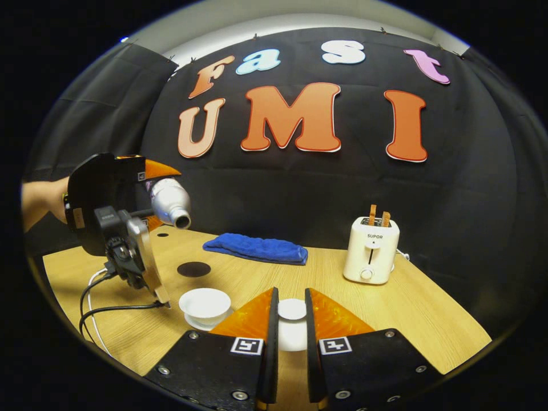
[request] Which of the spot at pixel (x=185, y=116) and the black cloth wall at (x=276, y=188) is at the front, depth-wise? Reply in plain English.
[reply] Between the spot at pixel (x=185, y=116) and the black cloth wall at (x=276, y=188), the one closer to the camera is the black cloth wall at (x=276, y=188).
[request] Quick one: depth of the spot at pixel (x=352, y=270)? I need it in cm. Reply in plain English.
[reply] From the viewpoint of this photo, the spot at pixel (x=352, y=270) is 39.0 cm away.
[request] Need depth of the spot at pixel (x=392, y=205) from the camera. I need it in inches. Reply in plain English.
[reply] In camera coordinates, the spot at pixel (x=392, y=205) has a depth of 19.8 in.
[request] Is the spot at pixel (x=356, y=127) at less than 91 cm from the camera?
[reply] yes
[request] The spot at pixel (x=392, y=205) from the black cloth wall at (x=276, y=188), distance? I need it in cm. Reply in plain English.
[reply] The distance from the spot at pixel (x=392, y=205) to the black cloth wall at (x=276, y=188) is 41.6 cm.
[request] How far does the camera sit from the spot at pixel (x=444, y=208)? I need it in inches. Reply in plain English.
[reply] The spot at pixel (x=444, y=208) appears at a camera distance of 15.8 in.
